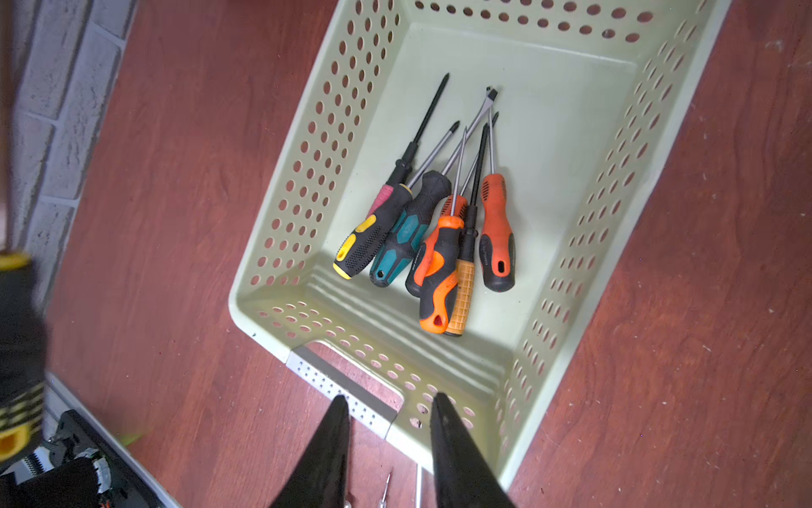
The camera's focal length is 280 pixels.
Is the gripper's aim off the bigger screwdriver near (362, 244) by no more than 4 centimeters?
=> yes
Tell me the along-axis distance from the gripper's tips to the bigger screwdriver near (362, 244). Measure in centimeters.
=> ~13.8 centimeters
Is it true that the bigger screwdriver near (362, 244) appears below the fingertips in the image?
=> no
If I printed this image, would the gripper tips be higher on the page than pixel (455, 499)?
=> yes
